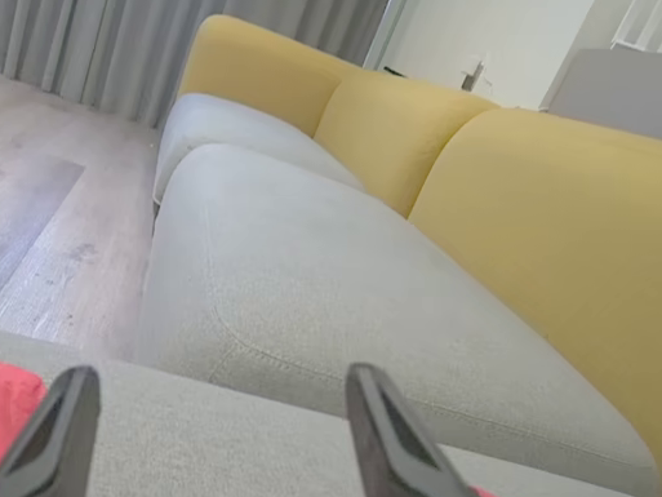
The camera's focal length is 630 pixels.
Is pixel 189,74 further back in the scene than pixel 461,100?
Yes
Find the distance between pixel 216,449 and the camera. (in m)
0.32
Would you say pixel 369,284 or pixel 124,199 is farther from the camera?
pixel 124,199
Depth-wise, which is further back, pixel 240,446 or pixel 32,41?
pixel 32,41
